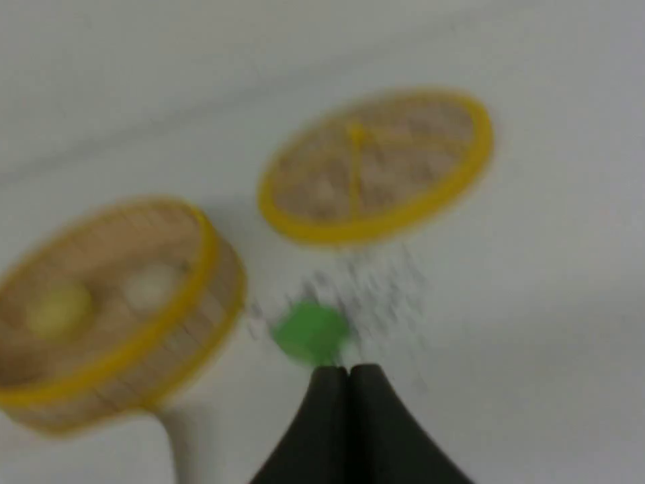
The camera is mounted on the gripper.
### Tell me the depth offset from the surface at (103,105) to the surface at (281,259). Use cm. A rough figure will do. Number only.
-27

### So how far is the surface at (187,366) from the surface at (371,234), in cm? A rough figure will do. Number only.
18

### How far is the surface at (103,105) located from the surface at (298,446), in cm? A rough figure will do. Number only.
82

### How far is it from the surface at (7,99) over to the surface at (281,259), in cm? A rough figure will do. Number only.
50

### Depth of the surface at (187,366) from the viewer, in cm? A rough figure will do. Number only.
44

